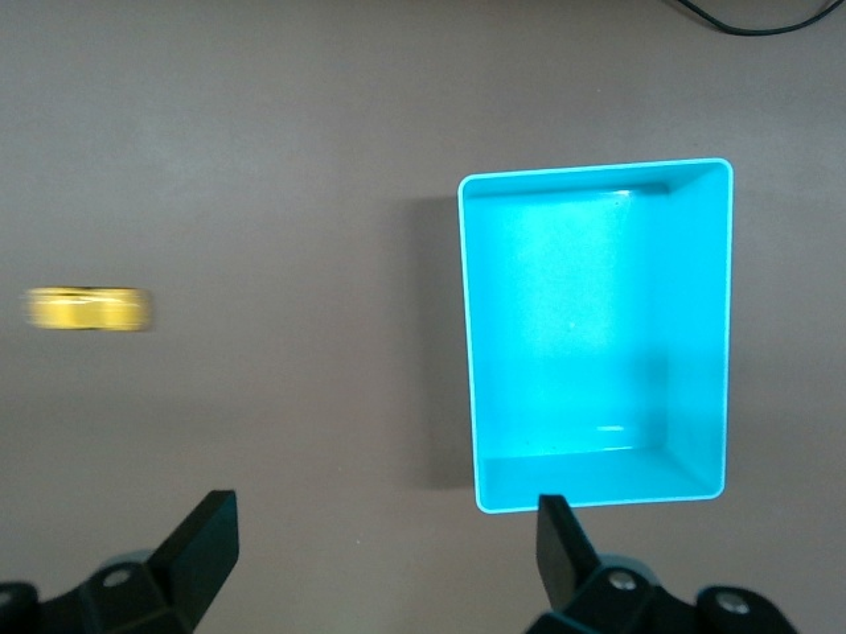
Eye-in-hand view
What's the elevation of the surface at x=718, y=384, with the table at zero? Measured up from the table, the surface at x=718, y=384 is at 4.5 inches.
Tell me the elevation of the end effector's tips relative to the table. The fingertips are 16.1 inches off the table.
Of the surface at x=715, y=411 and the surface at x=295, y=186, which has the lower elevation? The one that's lower is the surface at x=295, y=186.
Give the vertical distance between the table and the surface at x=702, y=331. Relative to the table, the height of the surface at x=702, y=331 is 3.1 inches.
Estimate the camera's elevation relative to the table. The lens's height over the table is 22.2 inches.
